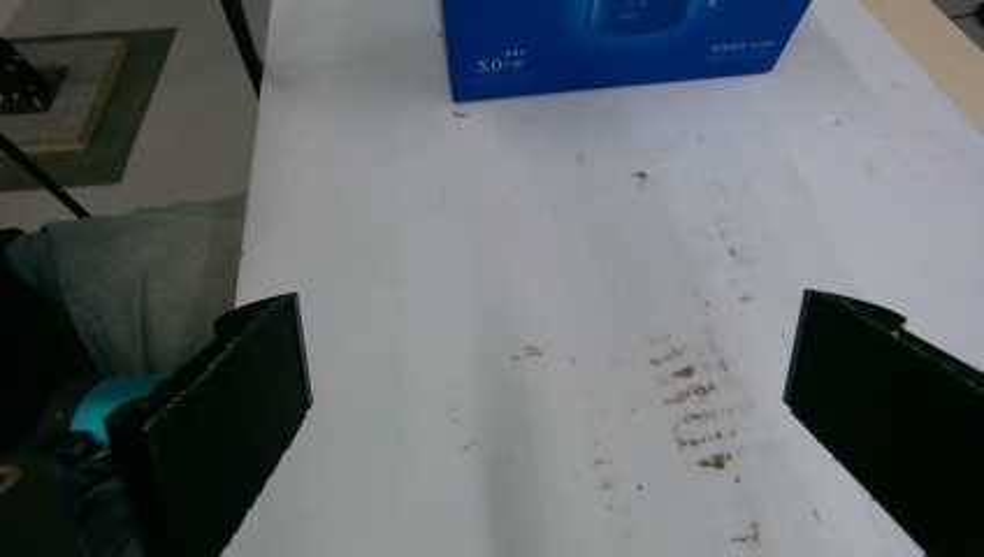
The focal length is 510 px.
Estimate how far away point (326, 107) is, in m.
0.370
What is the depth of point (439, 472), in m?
0.242
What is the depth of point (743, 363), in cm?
26.6
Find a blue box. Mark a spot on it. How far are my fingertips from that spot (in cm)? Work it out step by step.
Where the fingertips would meet: pixel (531, 307), depth ~ 11.2 cm
Blue box: pixel (530, 47), depth ~ 33.6 cm
Ahead = object depth - fingertip depth = 33.6 - 11.2 = 22.4 cm
Right of the fingertips ~ 1.7 cm
Down from the fingertips ~ -16.0 cm
Total distance = sqrt(ahead**2 + right**2 + down**2) = sqrt(22.4**2 + 1.7**2 + (-16.0)**2) = 27.6 cm
